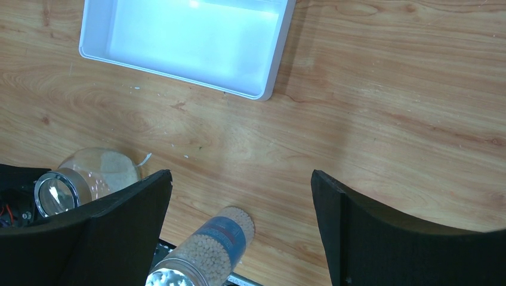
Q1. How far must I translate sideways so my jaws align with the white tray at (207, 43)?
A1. Left 50 mm.

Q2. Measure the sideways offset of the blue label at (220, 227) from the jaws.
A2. Left 27 mm.

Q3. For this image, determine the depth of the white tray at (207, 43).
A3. 331 mm.

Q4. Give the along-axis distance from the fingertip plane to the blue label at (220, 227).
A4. 27 mm.

